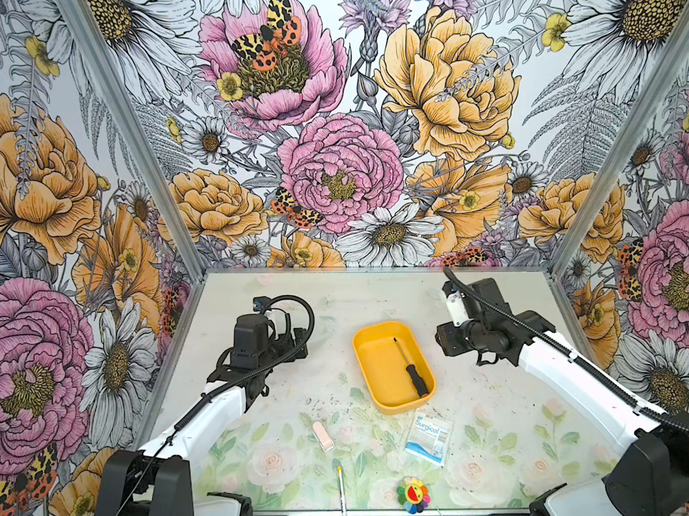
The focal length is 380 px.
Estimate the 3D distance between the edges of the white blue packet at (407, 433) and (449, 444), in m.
0.098
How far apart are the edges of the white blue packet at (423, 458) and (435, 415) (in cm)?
10.3
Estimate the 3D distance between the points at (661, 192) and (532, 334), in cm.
58.4
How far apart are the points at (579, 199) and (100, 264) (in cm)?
124.4
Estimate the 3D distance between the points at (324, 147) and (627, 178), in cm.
77.2
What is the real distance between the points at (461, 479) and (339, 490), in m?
0.267
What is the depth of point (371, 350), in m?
1.035
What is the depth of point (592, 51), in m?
0.802
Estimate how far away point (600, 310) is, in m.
1.059
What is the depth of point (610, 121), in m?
0.918
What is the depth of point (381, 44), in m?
0.798
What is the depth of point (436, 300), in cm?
117.1
